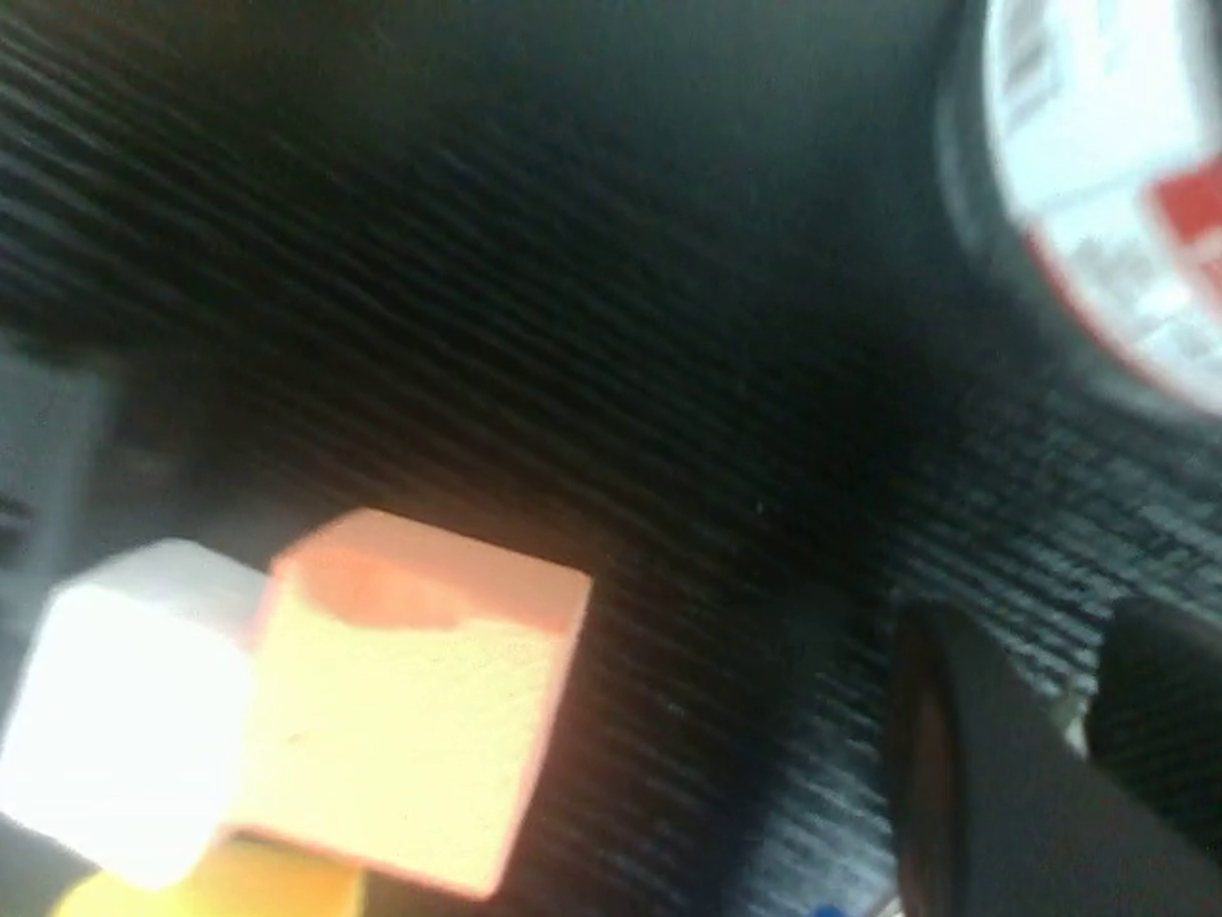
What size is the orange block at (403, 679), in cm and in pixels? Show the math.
Real size ~ 4.4 cm
Edge pixels: (351, 857), (446, 533)
Size in the image = sqrt((446 - 351)**2 + (857 - 533)**2) = 338 px
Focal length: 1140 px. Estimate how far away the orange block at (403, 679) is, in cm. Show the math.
Distance from the camera = focal length * real size / size in the image = 1140 * 4.4 / 338 = 14.8 cm
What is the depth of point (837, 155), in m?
0.156
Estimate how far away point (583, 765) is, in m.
0.172
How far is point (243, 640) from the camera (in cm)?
14.7
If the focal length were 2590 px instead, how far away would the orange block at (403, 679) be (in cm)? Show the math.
Distance from the camera = focal length * real size / size in the image = 2590 * 4.4 / 338 = 33.7 cm
